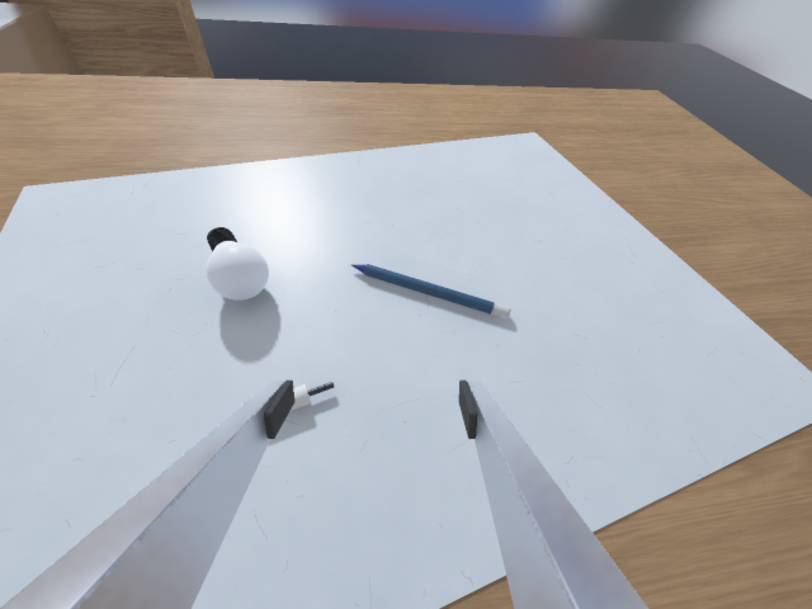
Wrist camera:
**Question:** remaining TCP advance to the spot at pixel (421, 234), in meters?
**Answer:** 0.179m.

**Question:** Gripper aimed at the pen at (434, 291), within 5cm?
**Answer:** Yes.

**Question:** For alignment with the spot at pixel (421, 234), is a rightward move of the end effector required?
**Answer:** Yes.

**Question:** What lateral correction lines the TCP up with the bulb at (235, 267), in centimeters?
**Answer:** Left by 8.9cm.

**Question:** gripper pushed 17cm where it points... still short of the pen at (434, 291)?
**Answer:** No.

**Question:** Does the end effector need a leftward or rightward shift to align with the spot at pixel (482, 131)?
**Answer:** Right.

